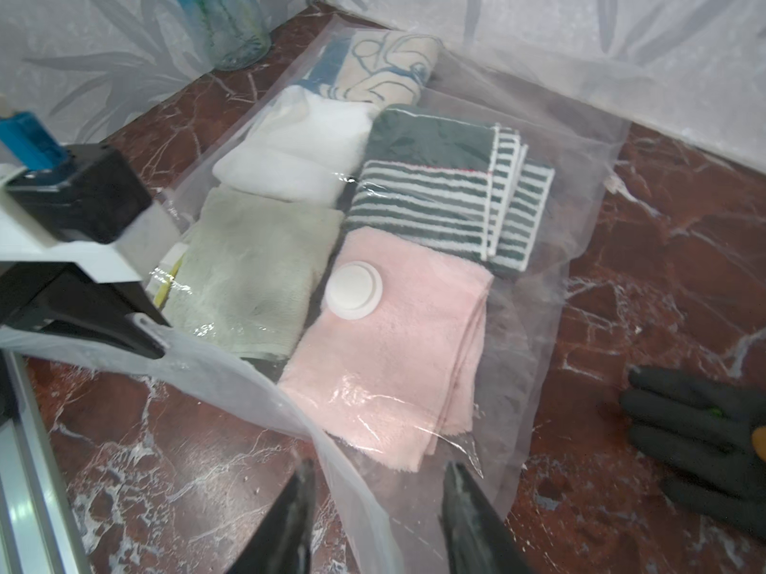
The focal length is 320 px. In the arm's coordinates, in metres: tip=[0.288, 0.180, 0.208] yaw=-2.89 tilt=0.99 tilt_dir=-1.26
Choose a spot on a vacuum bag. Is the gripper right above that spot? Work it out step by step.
Vacuum bag: pixel (546, 297)
Going straight down, the gripper lands at: (405, 482)
Offset right in the image ≈ 0.145 m
Offset up in the image ≈ 0.150 m
Image right, in the arm's axes = (cos(yaw), sin(yaw)) = (cos(-2.89), sin(-2.89)) = (-0.969, -0.249)
Image up, in the arm's axes = (-sin(yaw), cos(yaw)) = (0.249, -0.969)
Move = offset right × image right + offset up × image up = 0.145 × (-0.969, -0.249) + 0.150 × (0.249, -0.969) = (-0.103, -0.181) m
Target = tip + move = (0.288, 0.180) + (-0.103, -0.181) = (0.185, -0.001) m
Length of the move = √((-0.103)² + (-0.181)²) = 0.208 m
Lined up (within 0.02 m)? 0.208 ≥ 0.02, so no
